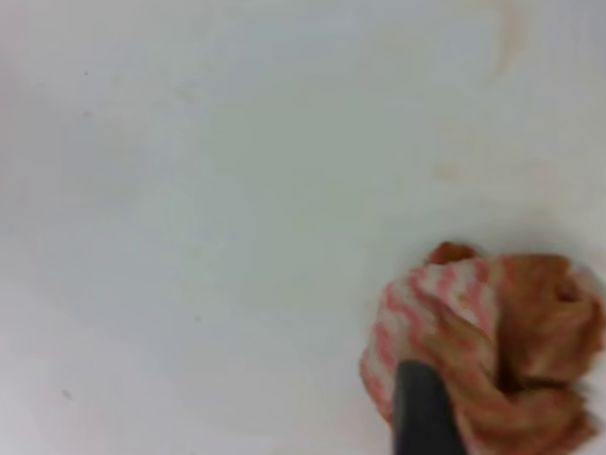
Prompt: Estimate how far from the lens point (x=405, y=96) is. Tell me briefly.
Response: 0.349 meters.

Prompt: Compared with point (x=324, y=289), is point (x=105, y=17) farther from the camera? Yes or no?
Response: Yes.

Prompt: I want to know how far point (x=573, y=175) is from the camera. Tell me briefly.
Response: 0.327 meters, roughly.

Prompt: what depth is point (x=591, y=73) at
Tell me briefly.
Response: About 0.339 meters from the camera.

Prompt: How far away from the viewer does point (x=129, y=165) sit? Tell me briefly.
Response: I'd say 0.359 meters.

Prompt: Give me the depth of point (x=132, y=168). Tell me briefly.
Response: Roughly 0.358 meters.

